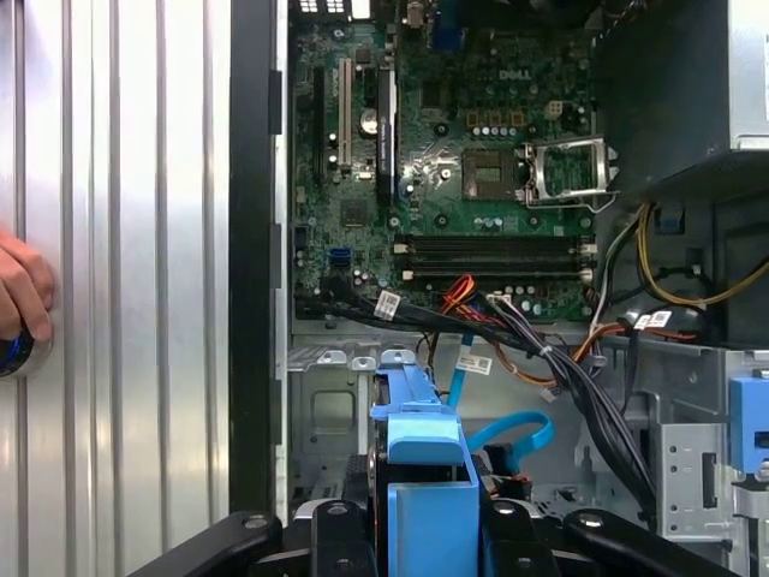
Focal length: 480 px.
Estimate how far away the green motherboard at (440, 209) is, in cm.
39.6
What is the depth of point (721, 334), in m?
0.382
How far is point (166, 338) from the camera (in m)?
0.402
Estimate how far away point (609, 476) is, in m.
0.373
